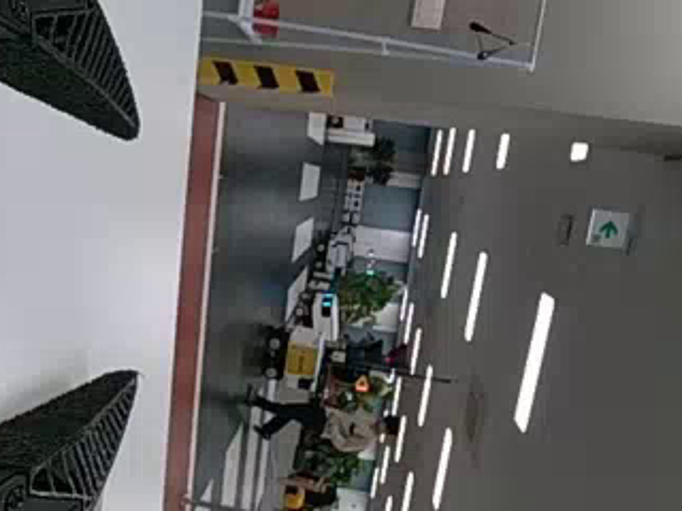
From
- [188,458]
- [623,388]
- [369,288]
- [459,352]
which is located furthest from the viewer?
[369,288]

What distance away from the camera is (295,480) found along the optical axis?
28.862 ft

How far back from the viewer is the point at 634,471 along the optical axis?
2637mm

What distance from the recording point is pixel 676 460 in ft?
7.69

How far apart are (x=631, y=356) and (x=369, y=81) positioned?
2.25 m

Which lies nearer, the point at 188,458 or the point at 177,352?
the point at 177,352

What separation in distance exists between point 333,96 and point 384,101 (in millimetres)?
240

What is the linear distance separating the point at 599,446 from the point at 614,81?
7.480 ft

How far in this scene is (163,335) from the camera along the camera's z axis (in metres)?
0.58

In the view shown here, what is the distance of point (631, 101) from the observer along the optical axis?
1936 millimetres

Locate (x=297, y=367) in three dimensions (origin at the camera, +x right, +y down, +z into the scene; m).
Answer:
(-0.537, 1.362, 5.609)

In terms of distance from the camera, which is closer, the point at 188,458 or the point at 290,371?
the point at 188,458

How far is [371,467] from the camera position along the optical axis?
36.566 feet

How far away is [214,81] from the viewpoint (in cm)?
210.4

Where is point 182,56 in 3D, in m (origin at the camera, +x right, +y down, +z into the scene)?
(-0.181, -0.228, 0.516)

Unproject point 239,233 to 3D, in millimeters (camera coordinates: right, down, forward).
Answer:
(-872, -192, 3934)

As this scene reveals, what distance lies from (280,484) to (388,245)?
668.6 centimetres

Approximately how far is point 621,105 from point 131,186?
6.876ft

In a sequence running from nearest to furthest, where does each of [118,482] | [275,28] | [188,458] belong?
[118,482] → [275,28] → [188,458]

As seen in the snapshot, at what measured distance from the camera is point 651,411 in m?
2.58

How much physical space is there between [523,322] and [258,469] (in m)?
4.04

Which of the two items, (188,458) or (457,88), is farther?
(188,458)

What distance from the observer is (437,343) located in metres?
8.75
